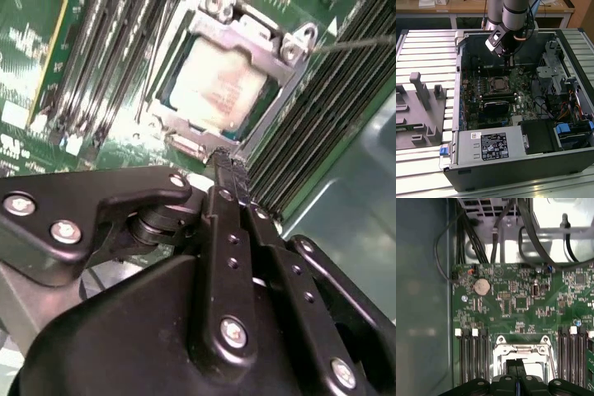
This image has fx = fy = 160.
How far does point (441, 281) sit from point (542, 214)?
[A] 5 inches
[B] 10 inches
A

Guess how far point (483, 206) is from the lens.
[A] 3 inches
[B] 8 inches
[C] 5 inches
B

does the cover at (498, 351) sit further than 4 inches away from the lens
[A] No
[B] Yes
B

How far would I have to move to get from point (526, 328) to the cover at (498, 351) in a straight line?
[A] 2 inches
[B] 1 inch
[C] 3 inches
[D] 4 inches
A

Tell me the distance from the viewpoint to point (542, 214).
[A] 1 inch
[B] 3 inches
[C] 5 inches
[D] 9 inches
C

Please determine whether point (456, 388) is closer to the camera than point (441, 281).
[A] No
[B] Yes
B

Estimate the camera's range to point (500, 316).
[A] 5 inches
[B] 2 inches
[C] 8 inches
[D] 3 inches
C

For this image, determine the depth of point (566, 349).
[A] 12 inches
[B] 18 inches
[C] 8 inches
[D] 5 inches
C

